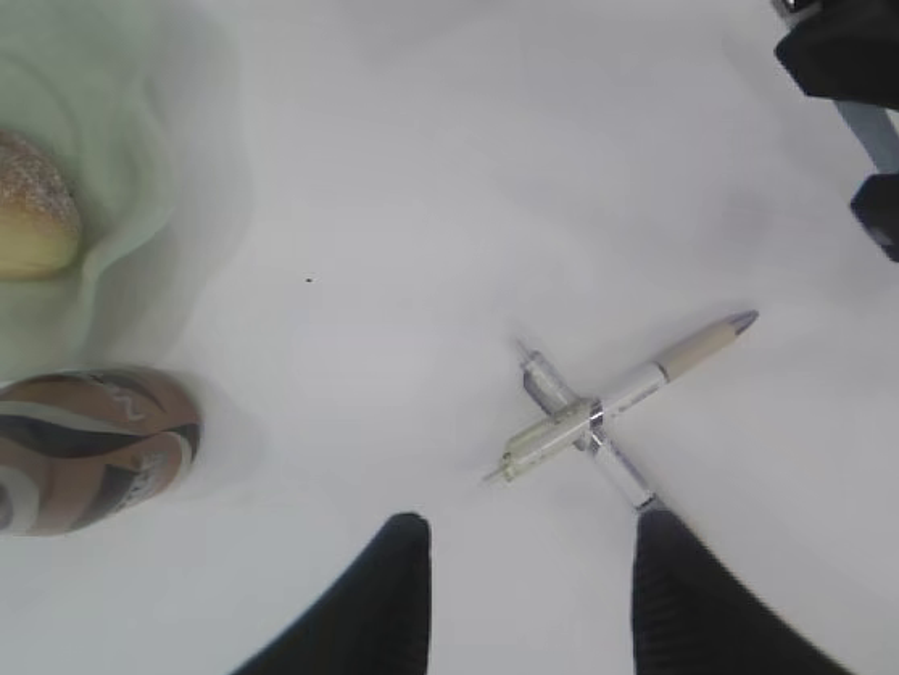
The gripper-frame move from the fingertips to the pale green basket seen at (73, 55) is 8 in to the left, 3 in up and 11 in forward.
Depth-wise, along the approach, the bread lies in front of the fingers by 8 in.
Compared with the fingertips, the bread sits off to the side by 7 in to the left.
